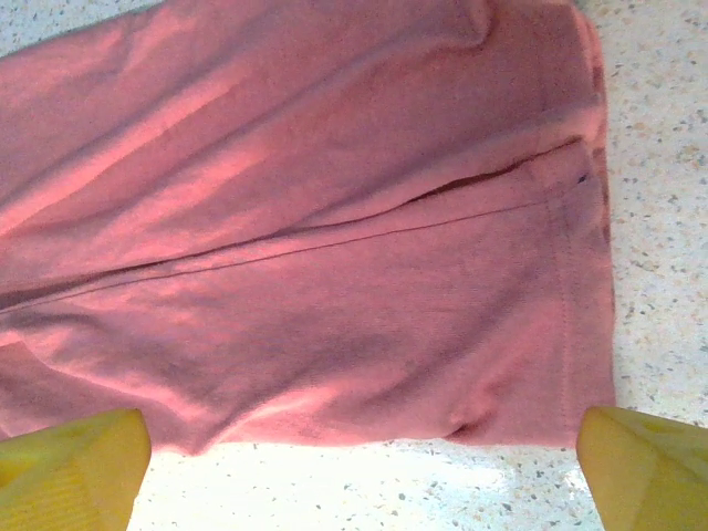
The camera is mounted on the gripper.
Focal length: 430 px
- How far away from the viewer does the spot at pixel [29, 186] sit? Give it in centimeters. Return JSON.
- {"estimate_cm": 25.4}
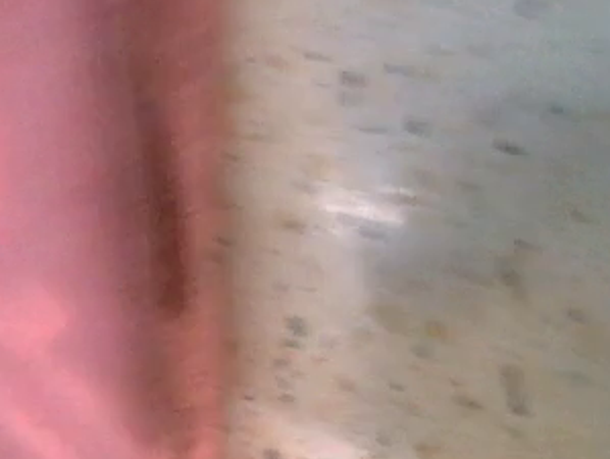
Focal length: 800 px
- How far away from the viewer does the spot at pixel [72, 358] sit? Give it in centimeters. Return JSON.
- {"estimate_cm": 12.7}
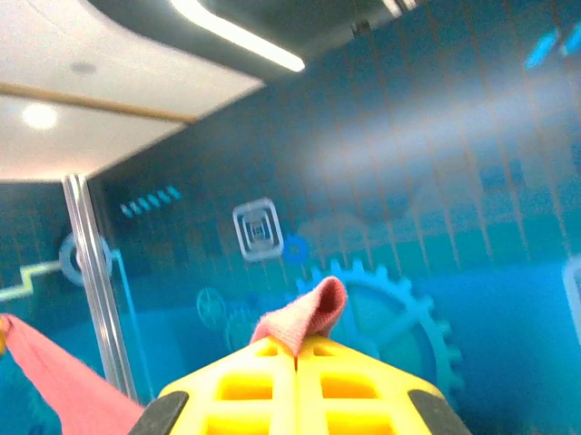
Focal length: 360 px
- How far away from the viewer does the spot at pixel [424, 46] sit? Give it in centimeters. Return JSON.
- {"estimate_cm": 42.9}
